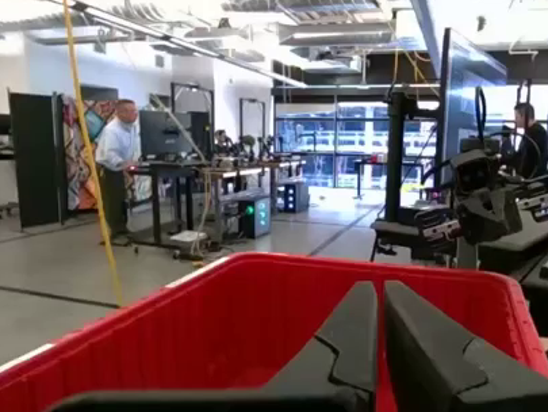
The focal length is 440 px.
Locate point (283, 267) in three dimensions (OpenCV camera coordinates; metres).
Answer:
(0.017, 0.097, 0.690)

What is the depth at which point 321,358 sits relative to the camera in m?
0.07

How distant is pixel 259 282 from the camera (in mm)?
687

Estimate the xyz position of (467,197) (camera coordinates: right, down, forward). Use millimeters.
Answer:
(256, -12, 551)

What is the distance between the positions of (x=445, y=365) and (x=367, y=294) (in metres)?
0.03

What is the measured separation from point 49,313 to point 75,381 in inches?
126.86

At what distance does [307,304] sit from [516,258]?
0.68 metres

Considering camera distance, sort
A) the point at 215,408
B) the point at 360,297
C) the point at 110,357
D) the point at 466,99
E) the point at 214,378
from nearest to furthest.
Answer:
1. the point at 215,408
2. the point at 360,297
3. the point at 110,357
4. the point at 214,378
5. the point at 466,99

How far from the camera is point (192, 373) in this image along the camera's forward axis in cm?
54.9

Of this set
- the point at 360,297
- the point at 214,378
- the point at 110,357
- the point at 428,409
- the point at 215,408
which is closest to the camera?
the point at 215,408

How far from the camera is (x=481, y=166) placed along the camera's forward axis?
22.18 inches

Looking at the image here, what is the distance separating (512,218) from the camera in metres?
0.53

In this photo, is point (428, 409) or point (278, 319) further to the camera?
point (278, 319)

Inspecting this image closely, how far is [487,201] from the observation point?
0.53m

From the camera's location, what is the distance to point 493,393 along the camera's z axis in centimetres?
5.3

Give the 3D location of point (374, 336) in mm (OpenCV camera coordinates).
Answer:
(17, 23, 74)

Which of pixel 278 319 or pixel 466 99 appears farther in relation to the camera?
pixel 466 99

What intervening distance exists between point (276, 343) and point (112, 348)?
1.009 feet

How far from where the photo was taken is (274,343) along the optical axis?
694 millimetres

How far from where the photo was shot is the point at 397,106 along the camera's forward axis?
1.31 meters

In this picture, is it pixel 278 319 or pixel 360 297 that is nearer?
pixel 360 297

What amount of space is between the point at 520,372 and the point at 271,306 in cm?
65.3

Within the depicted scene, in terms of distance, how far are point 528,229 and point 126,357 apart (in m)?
1.22
